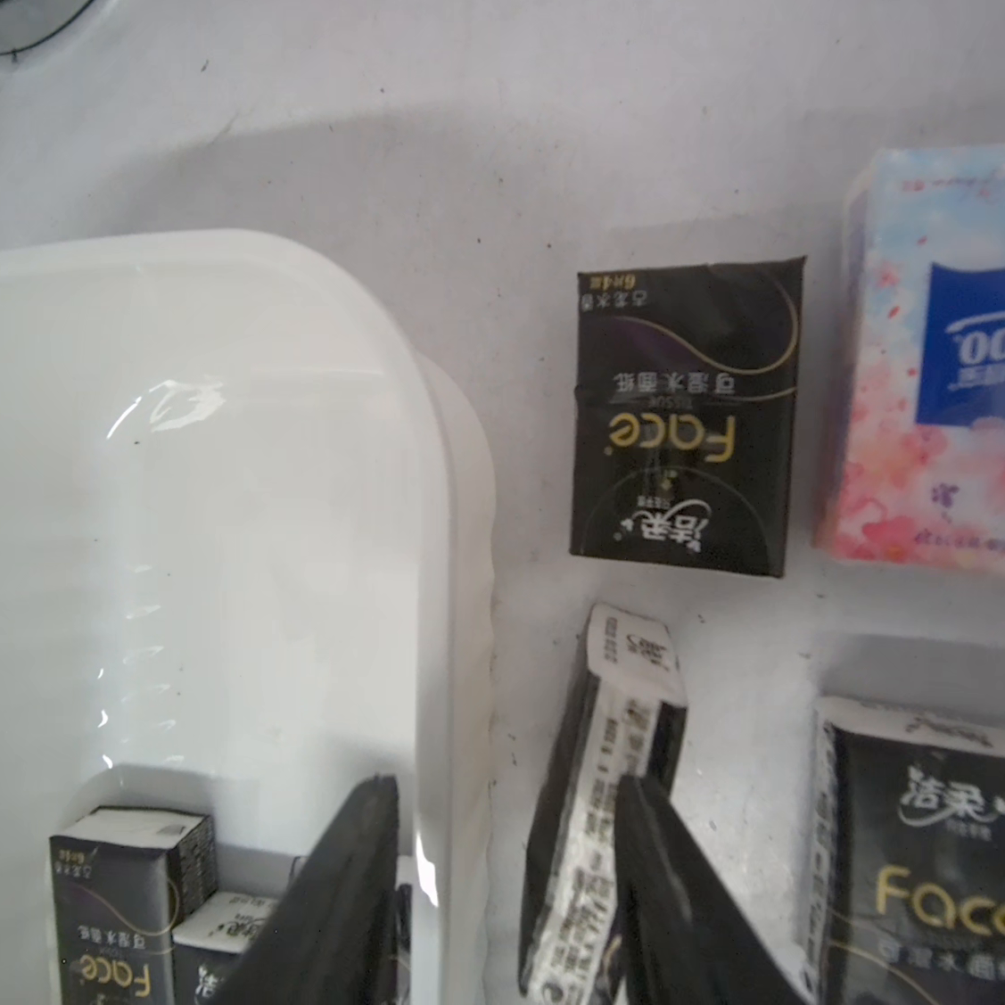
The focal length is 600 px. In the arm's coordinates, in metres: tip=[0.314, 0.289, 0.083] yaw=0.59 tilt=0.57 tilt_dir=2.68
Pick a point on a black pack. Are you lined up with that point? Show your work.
Black pack: pixel (606, 748)
Spot straight below the gripper: (555, 739)
Gap right in the image: about 0.011 m
Gap up in the image: about 0.001 m
Image right, in the arm's axes = (cos(yaw), sin(yaw)) = (cos(0.59), sin(0.59)) = (0.831, 0.556)
Image up, in the arm's axes = (-sin(yaw), cos(yaw)) = (-0.556, 0.831)
Move = gap right * image right + gap up * image up = 0.011 * (0.831, 0.556) + 0.001 * (-0.556, 0.831) = (0.009, 0.007) m
Goal = tip + move = (0.314, 0.289) + (0.009, 0.007) = (0.323, 0.296) m
Length of the move = sqrt(0.009^2 + 0.007^2) = 0.011 m
Lined up (within 0.02 m)? 0.011 < 0.02, so yes
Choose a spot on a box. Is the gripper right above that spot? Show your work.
Box: pixel (89, 490)
Spot straight below the gripper: (555, 739)
Gap right in the image: about -0.168 m
Gap up in the image: about 0.045 m
Image right, in the arm's axes = (cos(yaw), sin(yaw)) = (cos(0.59), sin(0.59)) = (0.831, 0.556)
Image up, in the arm's axes = (-sin(yaw), cos(yaw)) = (-0.556, 0.831)
Move = gap right * image right + gap up * image up = -0.168 * (0.831, 0.556) + 0.045 * (-0.556, 0.831) = (-0.165, -0.056) m
Goal = tip + move = (0.314, 0.289) + (-0.165, -0.056) = (0.149, 0.233) m
Length of the move = sqrt((-0.165)^2 + (-0.056)^2) = 0.174 m
Lined up (within 0.02 m)? 0.174 >= 0.02, so no
